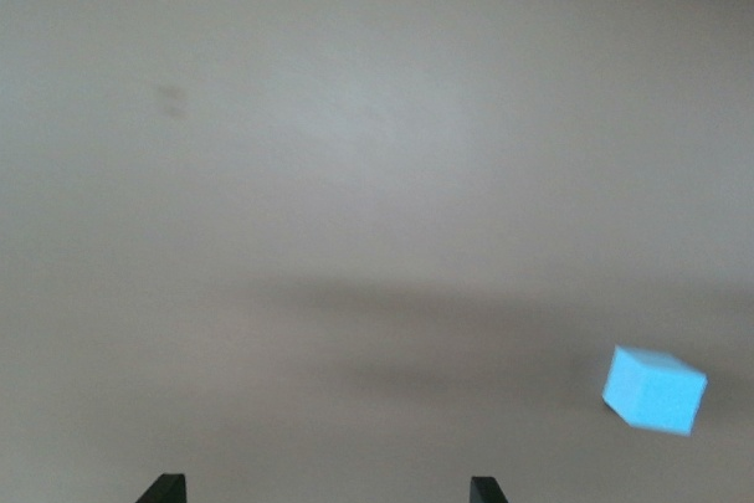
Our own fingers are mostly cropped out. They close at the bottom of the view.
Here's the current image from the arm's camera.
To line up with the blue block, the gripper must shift right.
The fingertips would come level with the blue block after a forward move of 300 millimetres.
